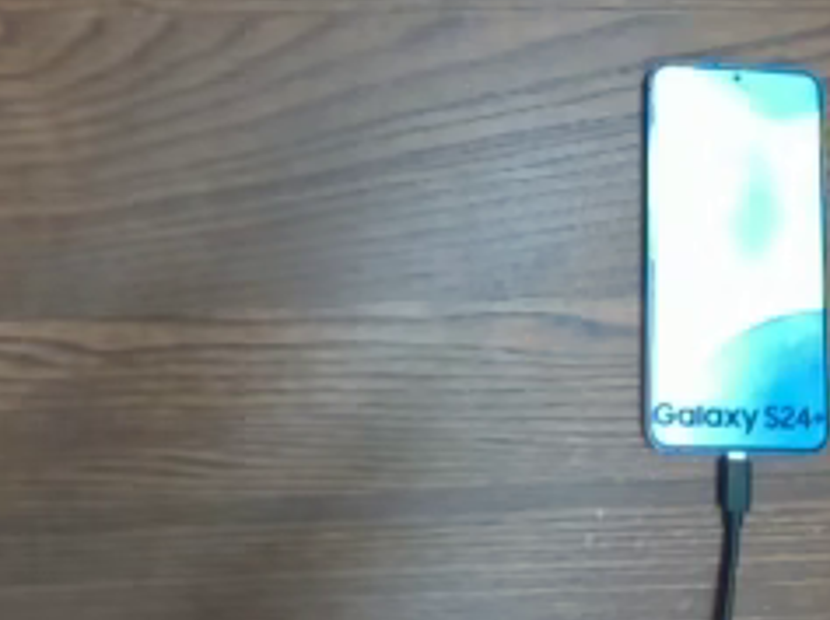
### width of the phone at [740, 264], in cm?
7.5 cm

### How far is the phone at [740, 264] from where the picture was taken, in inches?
18.2 in

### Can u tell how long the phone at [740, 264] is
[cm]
15.5 cm

